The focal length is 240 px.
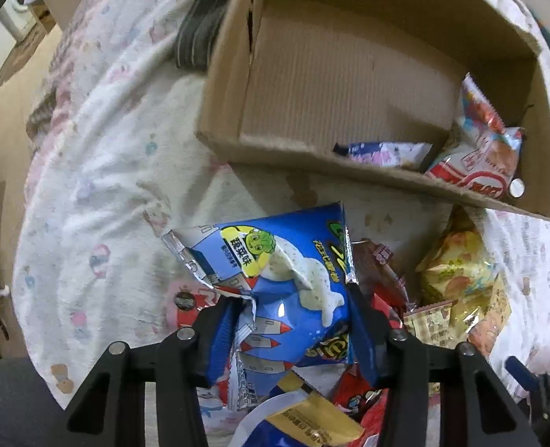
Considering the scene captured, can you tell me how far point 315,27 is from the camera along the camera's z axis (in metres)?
0.162

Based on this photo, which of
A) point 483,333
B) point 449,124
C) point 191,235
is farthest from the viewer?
point 449,124

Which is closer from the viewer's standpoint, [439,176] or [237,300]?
[237,300]

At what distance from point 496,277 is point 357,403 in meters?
0.204

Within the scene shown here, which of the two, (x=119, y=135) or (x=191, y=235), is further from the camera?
(x=119, y=135)

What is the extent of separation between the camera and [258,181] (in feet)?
0.547

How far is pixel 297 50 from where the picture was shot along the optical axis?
16.5 centimetres

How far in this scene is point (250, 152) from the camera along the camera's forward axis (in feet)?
0.335

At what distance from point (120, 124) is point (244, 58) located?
114 millimetres

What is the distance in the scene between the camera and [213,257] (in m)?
0.085

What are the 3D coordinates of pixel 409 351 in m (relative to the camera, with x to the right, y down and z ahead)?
(0.043, 0.041, 0.062)

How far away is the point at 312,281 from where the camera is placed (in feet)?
0.285

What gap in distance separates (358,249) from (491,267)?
0.107m

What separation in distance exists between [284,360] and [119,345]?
0.208ft

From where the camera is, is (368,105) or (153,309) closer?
(153,309)

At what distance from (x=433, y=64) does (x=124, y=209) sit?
0.318 metres

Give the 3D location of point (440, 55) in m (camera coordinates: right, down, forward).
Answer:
(0.178, -0.188, 0.172)

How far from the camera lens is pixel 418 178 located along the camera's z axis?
0.290 feet

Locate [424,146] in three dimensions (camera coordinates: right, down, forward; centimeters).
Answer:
(12.3, -6.4, 16.6)

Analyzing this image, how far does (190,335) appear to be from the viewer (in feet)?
0.245

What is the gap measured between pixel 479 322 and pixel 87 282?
32.6cm

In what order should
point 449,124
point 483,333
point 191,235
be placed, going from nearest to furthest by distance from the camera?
point 191,235, point 483,333, point 449,124

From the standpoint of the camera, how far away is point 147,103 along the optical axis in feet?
0.544
